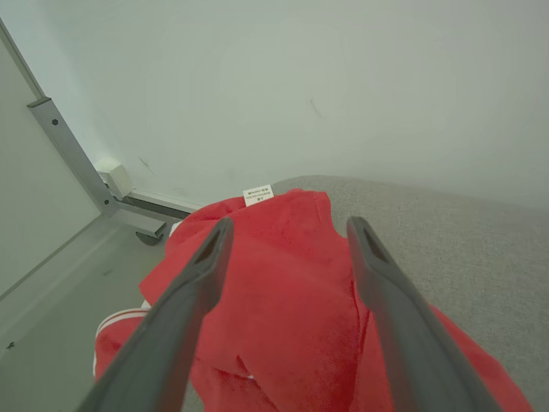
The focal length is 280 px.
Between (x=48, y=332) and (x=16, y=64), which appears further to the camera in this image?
(x=48, y=332)

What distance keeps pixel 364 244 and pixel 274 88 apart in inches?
15.63

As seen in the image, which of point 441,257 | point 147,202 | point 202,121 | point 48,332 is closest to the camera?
point 441,257

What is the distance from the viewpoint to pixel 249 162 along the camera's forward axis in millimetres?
543

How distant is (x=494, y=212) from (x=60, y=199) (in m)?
0.83

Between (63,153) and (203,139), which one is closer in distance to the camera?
(203,139)

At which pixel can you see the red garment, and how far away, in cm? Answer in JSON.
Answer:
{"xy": [286, 285], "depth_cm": 16.1}

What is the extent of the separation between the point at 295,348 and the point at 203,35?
0.47 meters

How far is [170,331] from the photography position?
0.213 feet

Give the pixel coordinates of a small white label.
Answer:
[258, 195]

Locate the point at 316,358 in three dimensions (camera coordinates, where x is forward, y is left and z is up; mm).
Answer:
(131, -20, -74)

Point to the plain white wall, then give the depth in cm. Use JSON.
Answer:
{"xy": [321, 86], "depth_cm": 40.5}

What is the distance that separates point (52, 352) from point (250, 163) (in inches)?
22.66

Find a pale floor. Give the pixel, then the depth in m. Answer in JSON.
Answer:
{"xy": [77, 313], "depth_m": 0.641}

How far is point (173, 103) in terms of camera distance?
53.9cm

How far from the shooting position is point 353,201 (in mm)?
297

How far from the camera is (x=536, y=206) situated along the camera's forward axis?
0.37 meters

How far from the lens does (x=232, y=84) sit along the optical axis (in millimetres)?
465

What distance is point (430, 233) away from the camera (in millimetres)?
243

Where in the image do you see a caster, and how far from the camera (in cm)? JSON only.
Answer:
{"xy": [147, 238], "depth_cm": 76.4}

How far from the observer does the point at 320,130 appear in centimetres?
44.4

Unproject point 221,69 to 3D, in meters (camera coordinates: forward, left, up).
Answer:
(0.457, 0.086, 0.220)
